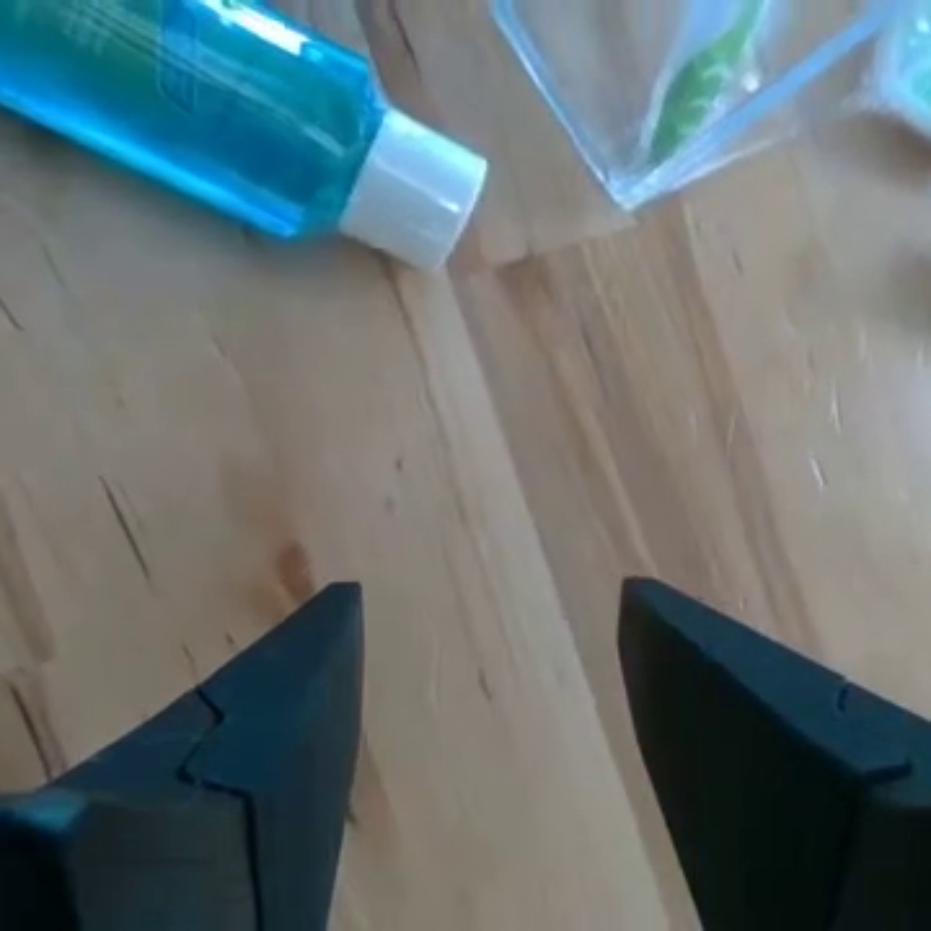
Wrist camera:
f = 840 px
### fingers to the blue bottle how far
3.5 inches

